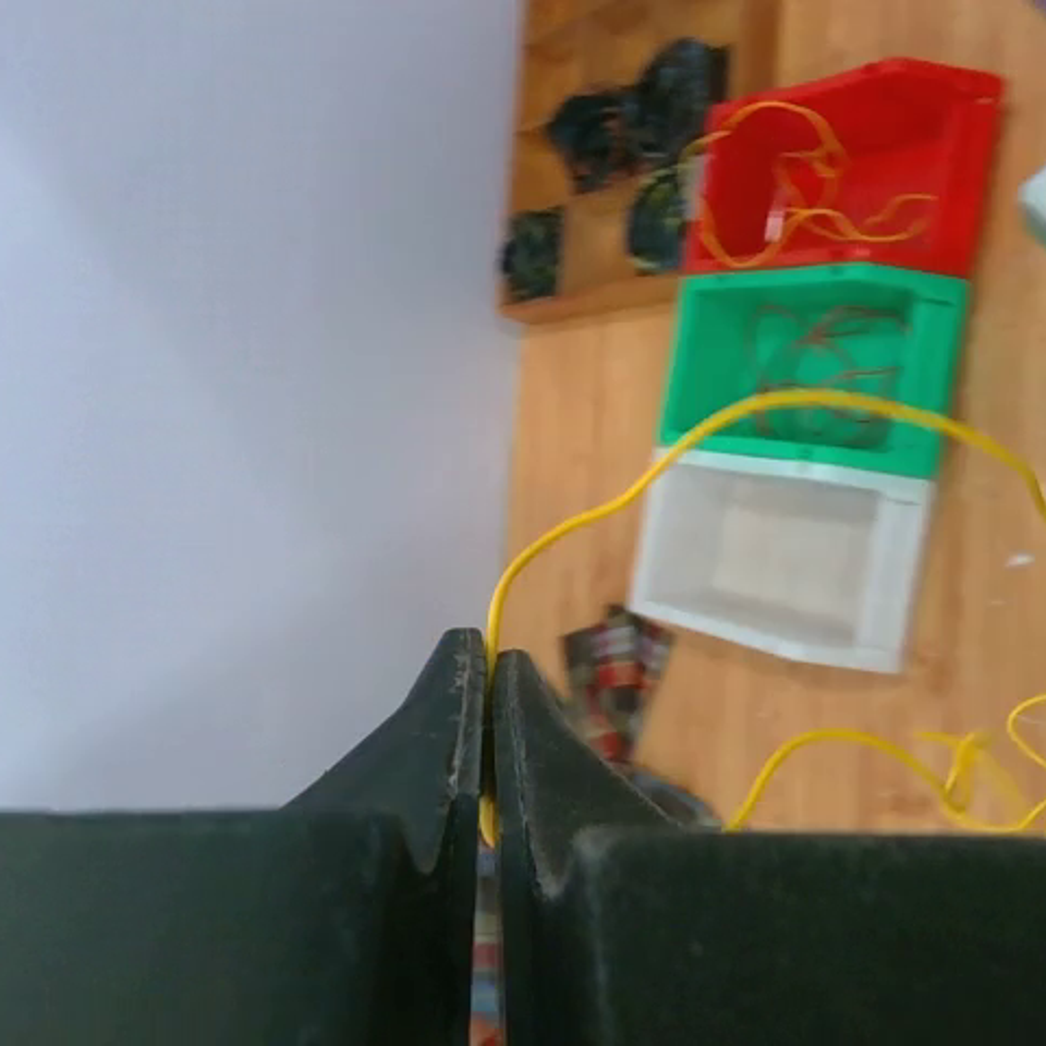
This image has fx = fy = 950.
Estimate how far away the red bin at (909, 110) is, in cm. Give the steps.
True span ~ 18.3 cm
Edge pixels: (704, 165), (989, 169)
Span in the image = sqrt((989 - 704)**2 + (169 - 165)**2) = 285 px
Depth = focal length * true span / span in the image = 950 * 18.3 / 285 = 61.0 cm
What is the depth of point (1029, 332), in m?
0.56
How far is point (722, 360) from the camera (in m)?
0.69
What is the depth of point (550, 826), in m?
0.07
